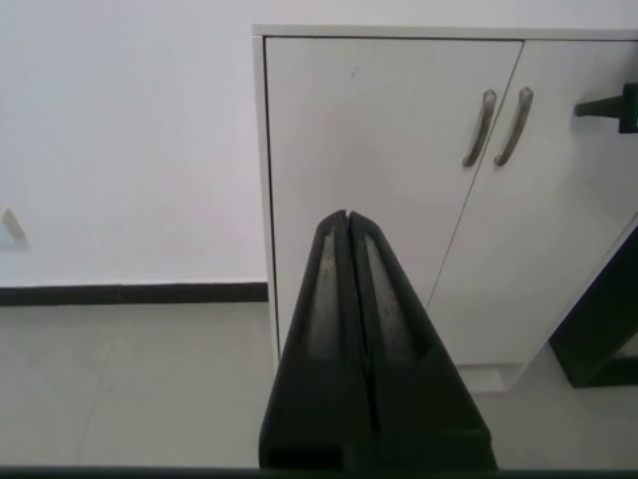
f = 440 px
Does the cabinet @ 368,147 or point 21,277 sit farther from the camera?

Point 21,277

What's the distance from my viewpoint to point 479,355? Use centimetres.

77.3 centimetres

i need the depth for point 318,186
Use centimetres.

45.6 centimetres

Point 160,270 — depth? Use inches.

36.1 inches

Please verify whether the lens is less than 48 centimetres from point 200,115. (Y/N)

N

